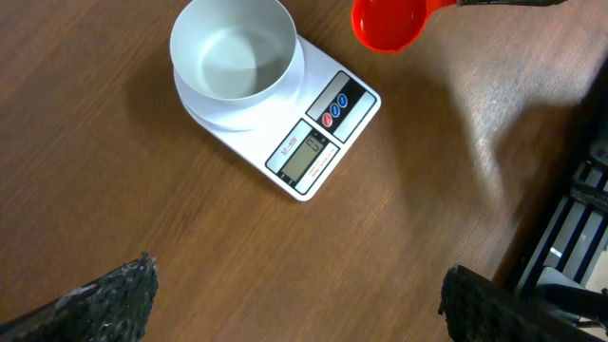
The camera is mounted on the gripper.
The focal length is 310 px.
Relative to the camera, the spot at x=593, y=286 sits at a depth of 32.6 centimetres.
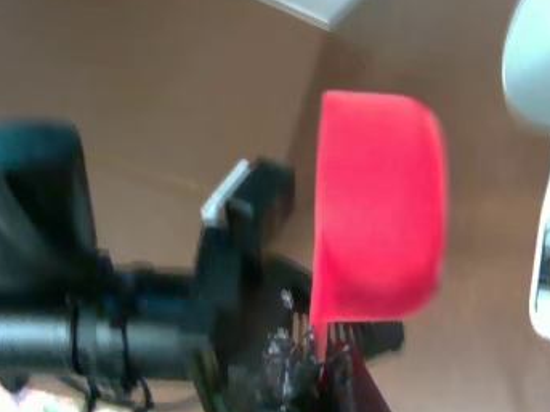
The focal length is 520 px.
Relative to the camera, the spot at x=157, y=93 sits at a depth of 96.8 centimetres.
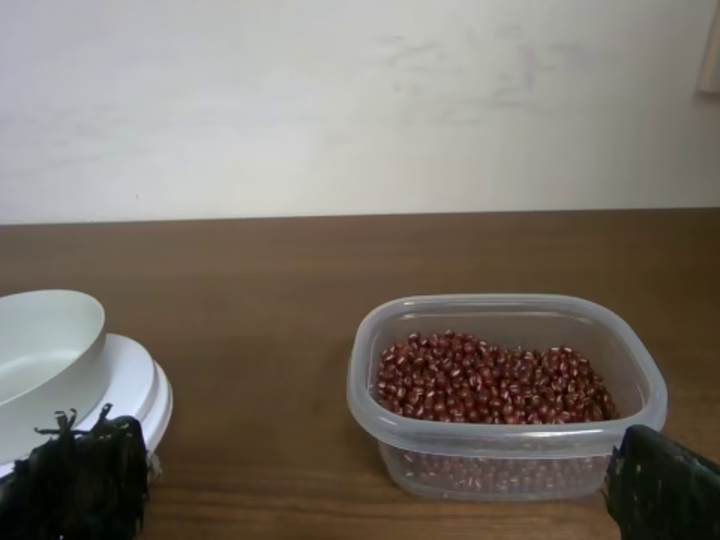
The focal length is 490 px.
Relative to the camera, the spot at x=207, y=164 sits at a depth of 61.8 centimetres.
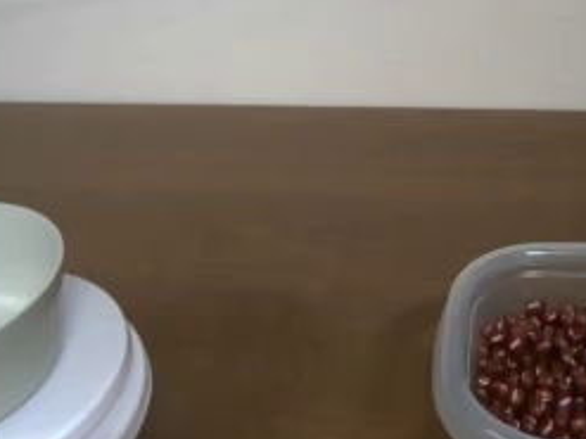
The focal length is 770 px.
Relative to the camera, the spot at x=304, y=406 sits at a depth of 34.8 centimetres.
